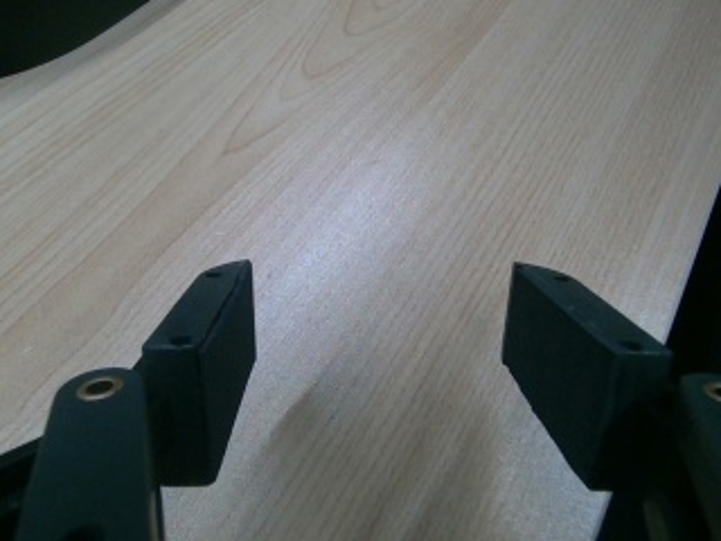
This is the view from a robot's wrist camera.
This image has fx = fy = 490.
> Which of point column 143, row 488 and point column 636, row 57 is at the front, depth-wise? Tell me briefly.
Point column 143, row 488, I think.
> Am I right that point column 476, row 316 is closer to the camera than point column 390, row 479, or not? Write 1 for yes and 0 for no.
0
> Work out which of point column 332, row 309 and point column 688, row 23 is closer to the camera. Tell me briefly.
It's point column 332, row 309.
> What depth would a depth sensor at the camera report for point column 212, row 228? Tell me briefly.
I'd estimate 5.7 in.
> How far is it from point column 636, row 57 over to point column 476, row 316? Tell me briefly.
Approximately 5.0 in.
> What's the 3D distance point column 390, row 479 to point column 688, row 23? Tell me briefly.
Roughly 8.0 in in a straight line.
